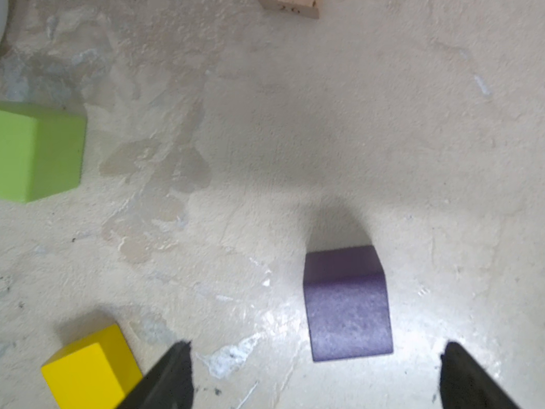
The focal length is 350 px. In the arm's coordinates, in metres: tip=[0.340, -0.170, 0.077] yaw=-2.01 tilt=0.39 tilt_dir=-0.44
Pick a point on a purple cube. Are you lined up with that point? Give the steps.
Purple cube: pixel (346, 300)
Where the gripper would land: (319, 302)
Offset right in the picture ~ 0.010 m
Offset up in the picture ~ 0.000 m
Picture right, in the arm's axes = (cos(yaw), sin(yaw)) = (cos(-2.01), sin(-2.01)) = (-0.425, -0.905)
Picture up, in the arm's axes = (-sin(yaw), cos(yaw)) = (0.905, -0.425)
Move = offset right * picture right + offset up * picture up = 0.010 * (-0.425, -0.905) + 0.000 * (0.905, -0.425) = (-0.004, -0.009) m
Goal = tip + move = (0.340, -0.170) + (-0.004, -0.009) = (0.336, -0.179) m
Distance to move = sqrt((-0.004)**2 + (-0.009)**2) = 0.010 m
Lined up (within 0.02 m)? 0.010 < 0.02, so yes
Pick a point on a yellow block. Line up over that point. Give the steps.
Yellow block: pixel (90, 373)
Where the gripper would land: (319, 302)
Offset right in the picture ~ -0.097 m
Offset up in the picture ~ -0.038 m
Picture right, in the arm's axes = (cos(yaw), sin(yaw)) = (cos(-2.01), sin(-2.01)) = (-0.425, -0.905)
Picture up, in the arm's axes = (-sin(yaw), cos(yaw)) = (0.905, -0.425)
Move = offset right * picture right + offset up * picture up = -0.097 * (-0.425, -0.905) + (-0.038) * (0.905, -0.425) = (0.007, 0.104) m
Goal = tip + move = (0.340, -0.170) + (0.007, 0.104) = (0.347, -0.066) m
Distance to move = sqrt(0.007**2 + 0.104**2) = 0.104 m
Already lined up (within 0.02 m)? 0.104 >= 0.02, so no
